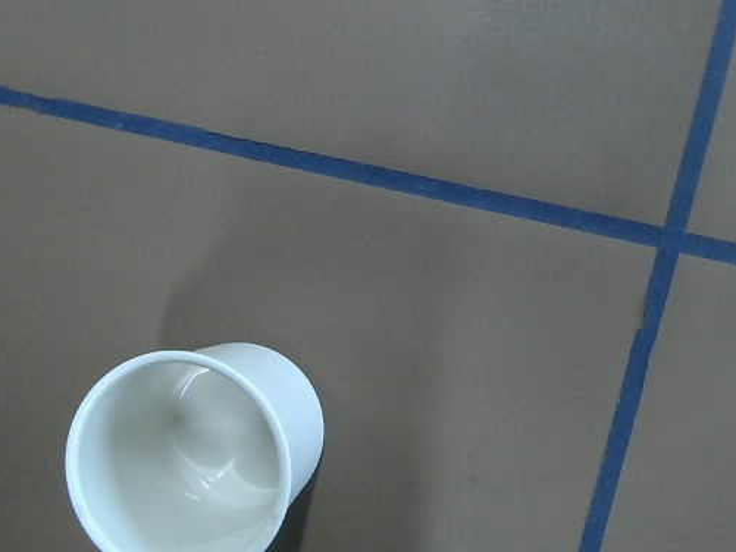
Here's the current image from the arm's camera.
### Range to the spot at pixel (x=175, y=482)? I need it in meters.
0.339 meters.

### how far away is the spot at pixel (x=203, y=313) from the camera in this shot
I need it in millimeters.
360 millimeters.

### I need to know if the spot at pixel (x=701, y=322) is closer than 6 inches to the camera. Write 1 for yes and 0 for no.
0

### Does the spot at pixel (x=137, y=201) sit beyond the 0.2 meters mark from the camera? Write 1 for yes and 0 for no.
1

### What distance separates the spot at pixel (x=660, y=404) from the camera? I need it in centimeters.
32.8 centimeters.

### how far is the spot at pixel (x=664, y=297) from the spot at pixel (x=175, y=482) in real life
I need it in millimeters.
259 millimeters.

